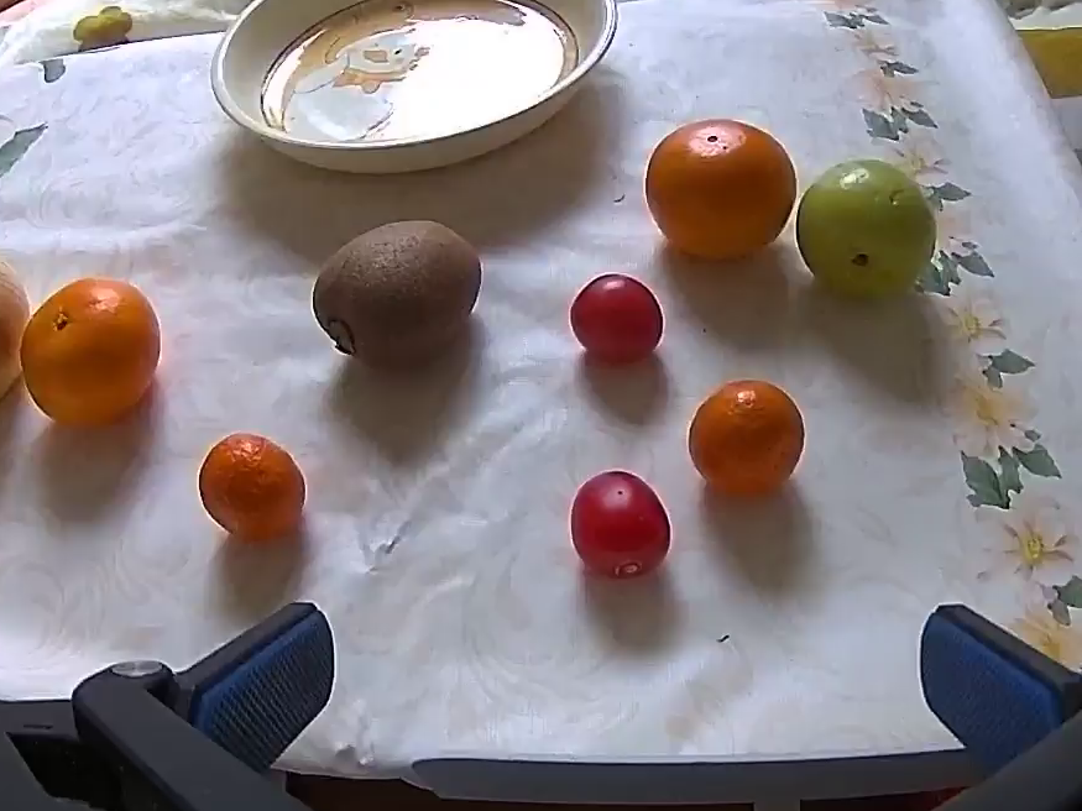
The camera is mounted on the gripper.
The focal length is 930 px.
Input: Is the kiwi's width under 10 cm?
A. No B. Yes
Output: B. Yes
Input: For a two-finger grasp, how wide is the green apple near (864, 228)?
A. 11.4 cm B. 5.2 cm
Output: B. 5.2 cm
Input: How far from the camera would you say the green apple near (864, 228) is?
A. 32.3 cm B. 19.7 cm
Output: A. 32.3 cm
